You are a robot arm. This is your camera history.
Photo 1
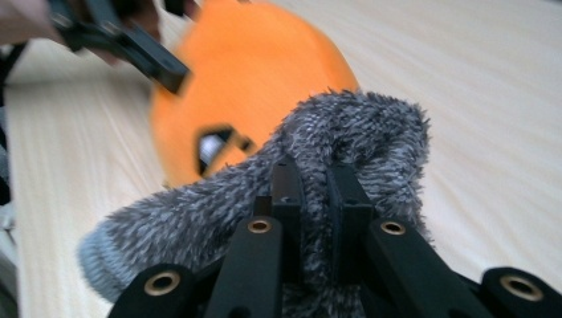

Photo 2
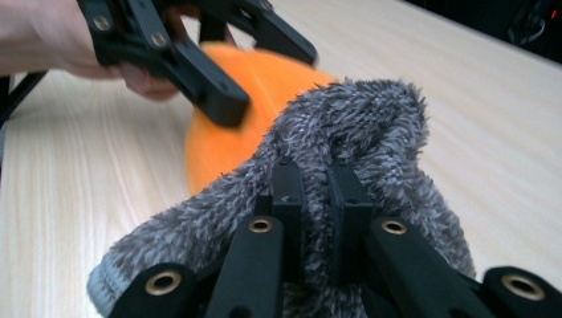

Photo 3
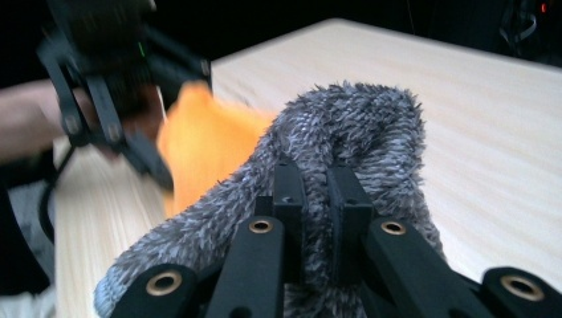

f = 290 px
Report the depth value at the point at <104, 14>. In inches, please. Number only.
7.1
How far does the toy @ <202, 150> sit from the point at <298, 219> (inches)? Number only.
3.6
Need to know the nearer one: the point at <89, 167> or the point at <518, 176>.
point at <518, 176>
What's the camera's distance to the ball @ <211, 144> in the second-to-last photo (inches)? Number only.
5.0
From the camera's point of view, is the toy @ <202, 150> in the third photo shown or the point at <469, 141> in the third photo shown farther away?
point at <469, 141> in the third photo shown
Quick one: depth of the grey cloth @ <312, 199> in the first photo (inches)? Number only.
3.5
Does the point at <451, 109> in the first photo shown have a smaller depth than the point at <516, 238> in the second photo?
No
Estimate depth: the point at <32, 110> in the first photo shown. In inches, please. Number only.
10.9
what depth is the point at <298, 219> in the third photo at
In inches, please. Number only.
2.9
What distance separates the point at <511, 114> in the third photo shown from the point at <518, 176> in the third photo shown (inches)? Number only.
4.2
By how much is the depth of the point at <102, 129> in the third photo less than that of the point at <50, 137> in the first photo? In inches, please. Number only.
3.2
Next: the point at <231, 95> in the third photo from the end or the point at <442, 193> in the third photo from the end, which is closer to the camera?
point at <231, 95> in the third photo from the end
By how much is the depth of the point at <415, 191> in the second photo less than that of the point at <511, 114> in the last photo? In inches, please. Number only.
9.1
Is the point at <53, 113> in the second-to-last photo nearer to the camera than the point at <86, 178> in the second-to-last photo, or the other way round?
point at <86, 178> in the second-to-last photo
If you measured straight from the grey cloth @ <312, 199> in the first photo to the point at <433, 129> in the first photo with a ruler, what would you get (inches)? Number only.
7.3
